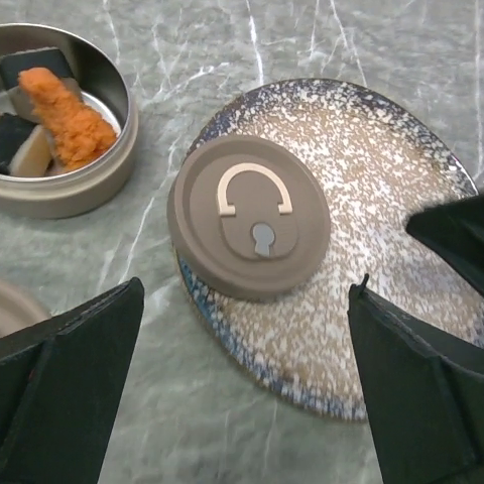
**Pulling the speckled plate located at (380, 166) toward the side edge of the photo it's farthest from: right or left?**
left

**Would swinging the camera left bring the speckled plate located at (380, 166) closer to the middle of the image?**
no

